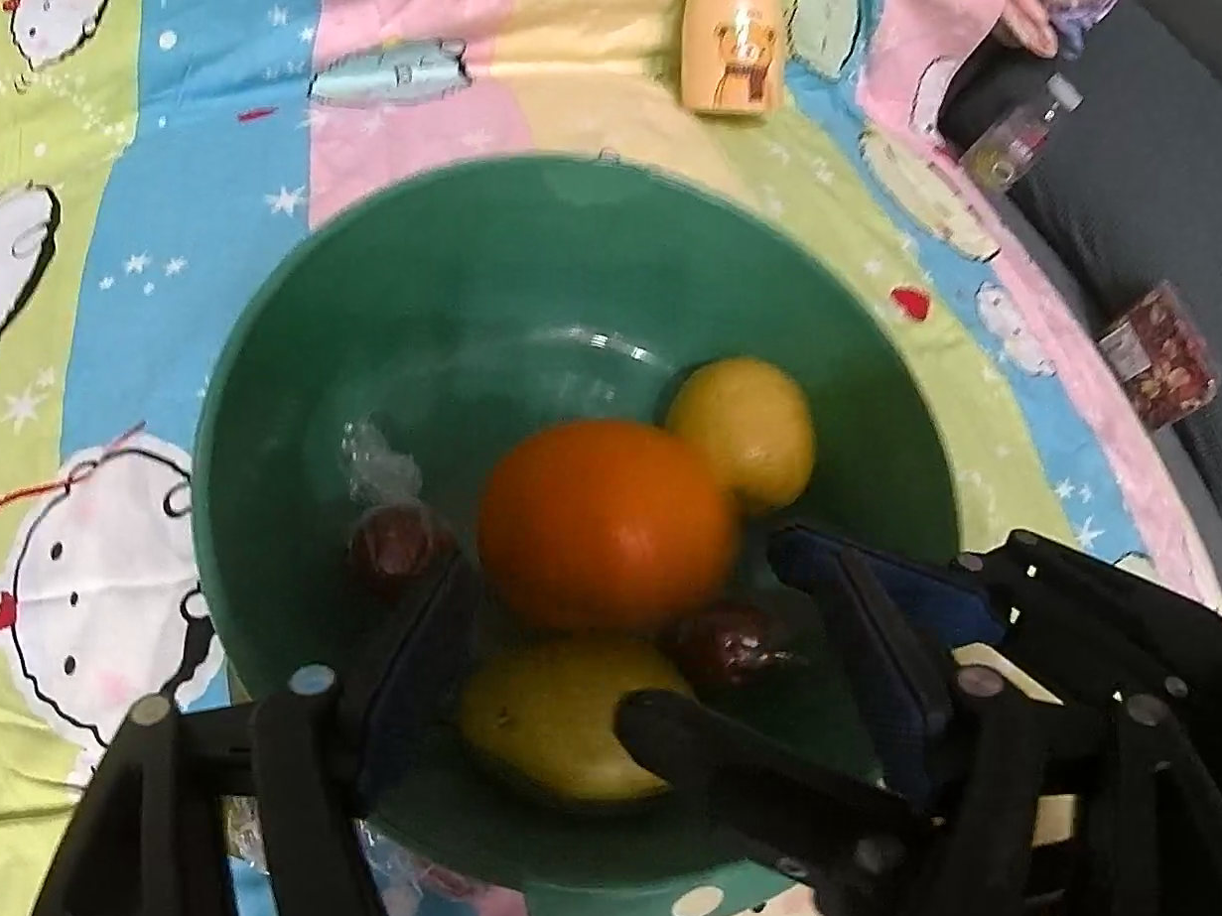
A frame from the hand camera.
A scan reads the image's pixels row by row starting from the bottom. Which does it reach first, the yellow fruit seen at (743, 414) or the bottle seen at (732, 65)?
the yellow fruit

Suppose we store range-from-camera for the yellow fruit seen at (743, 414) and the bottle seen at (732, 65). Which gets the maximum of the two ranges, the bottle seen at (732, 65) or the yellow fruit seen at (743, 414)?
the bottle

